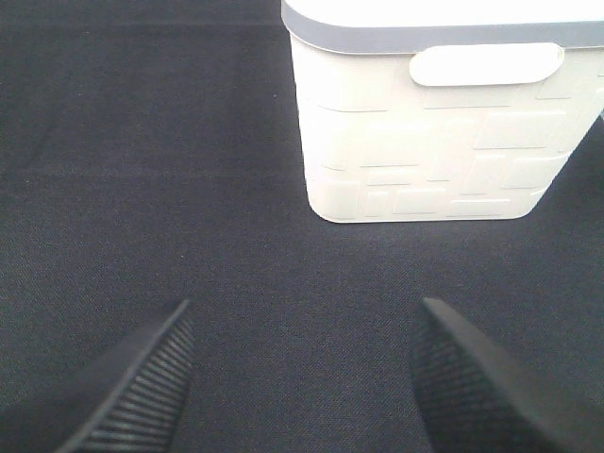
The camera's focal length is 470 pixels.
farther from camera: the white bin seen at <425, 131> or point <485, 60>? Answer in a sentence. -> My answer is the white bin seen at <425, 131>.
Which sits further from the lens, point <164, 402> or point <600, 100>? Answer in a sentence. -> I'd go with point <600, 100>.
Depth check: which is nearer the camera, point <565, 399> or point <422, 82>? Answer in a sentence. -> Point <565, 399> is closer.
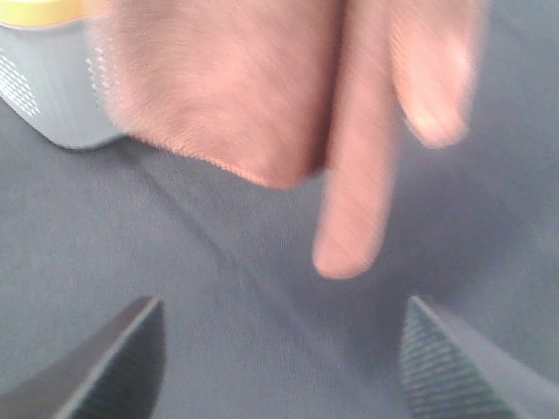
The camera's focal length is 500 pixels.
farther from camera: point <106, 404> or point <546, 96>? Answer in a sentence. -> My answer is point <546, 96>.
